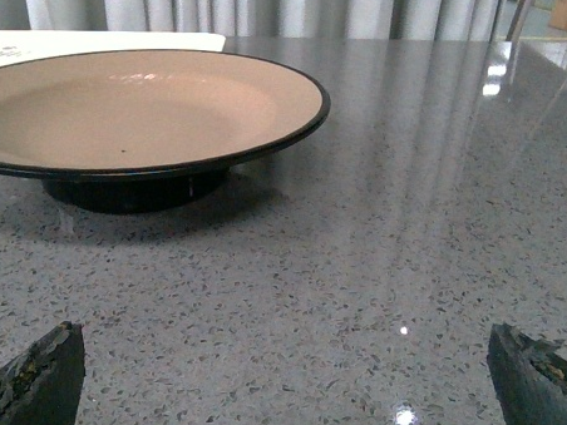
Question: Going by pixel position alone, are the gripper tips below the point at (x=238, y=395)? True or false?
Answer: False.

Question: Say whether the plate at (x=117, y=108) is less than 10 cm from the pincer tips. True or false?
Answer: False.

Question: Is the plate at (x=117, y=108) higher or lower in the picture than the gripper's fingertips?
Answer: Higher.

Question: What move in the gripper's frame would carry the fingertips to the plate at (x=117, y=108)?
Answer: Left 8.9 cm / down 3.1 cm / forward 25.9 cm.

